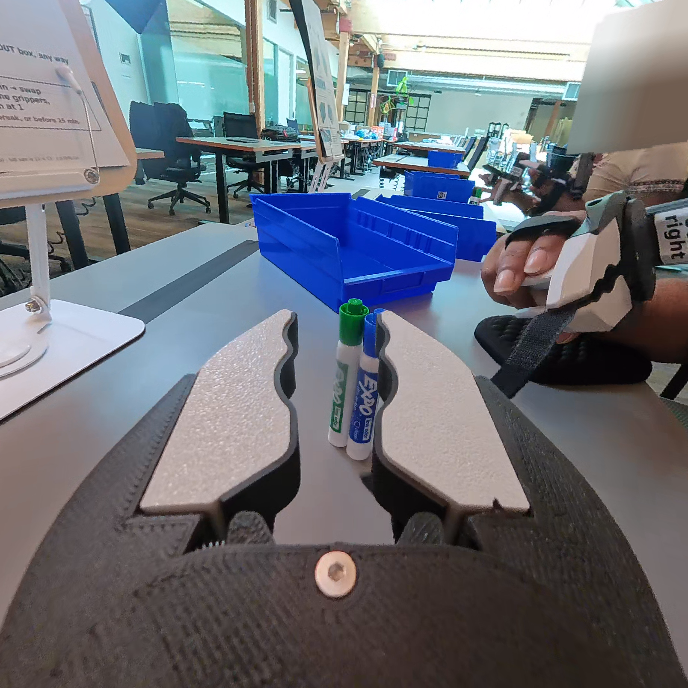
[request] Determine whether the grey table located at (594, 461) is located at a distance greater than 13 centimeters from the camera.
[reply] yes
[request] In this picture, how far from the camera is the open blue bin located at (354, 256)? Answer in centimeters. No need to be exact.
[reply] Maybe 67 centimeters.
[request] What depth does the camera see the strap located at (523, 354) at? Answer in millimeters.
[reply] Roughly 193 millimeters from the viewpoint.
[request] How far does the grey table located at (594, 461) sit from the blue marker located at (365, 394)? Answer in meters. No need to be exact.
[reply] Straight line: 0.21 meters.
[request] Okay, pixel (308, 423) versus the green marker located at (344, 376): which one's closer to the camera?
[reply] The green marker located at (344, 376), I think.
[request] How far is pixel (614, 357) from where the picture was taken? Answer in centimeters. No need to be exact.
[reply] It's 38 centimeters away.
